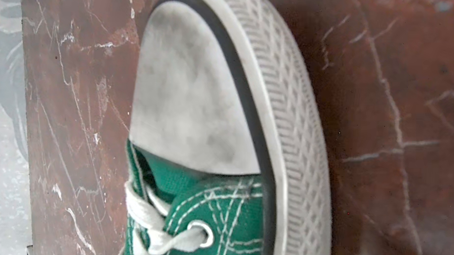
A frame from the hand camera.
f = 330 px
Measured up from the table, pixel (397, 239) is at 0 cm.
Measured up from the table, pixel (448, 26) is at 0 cm.
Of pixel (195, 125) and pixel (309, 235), pixel (309, 235) is lower.
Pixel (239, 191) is 3 cm above the table.
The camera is 9 cm above the table.
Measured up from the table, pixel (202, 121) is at 4 cm.
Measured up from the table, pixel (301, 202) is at 2 cm.
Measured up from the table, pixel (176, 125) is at 4 cm.
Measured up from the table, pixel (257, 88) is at 3 cm.
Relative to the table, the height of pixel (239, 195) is 3 cm.
